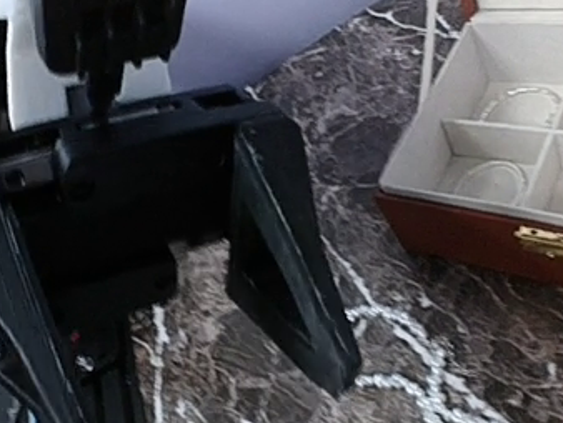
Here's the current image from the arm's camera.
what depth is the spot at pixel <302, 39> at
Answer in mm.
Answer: about 670 mm
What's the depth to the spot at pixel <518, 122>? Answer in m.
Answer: about 0.39 m
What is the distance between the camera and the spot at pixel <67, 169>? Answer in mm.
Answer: about 145 mm
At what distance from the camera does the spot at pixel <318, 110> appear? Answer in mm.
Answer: about 533 mm
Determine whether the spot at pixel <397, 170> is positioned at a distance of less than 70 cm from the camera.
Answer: yes
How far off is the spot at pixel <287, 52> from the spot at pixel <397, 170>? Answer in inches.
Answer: about 15 in
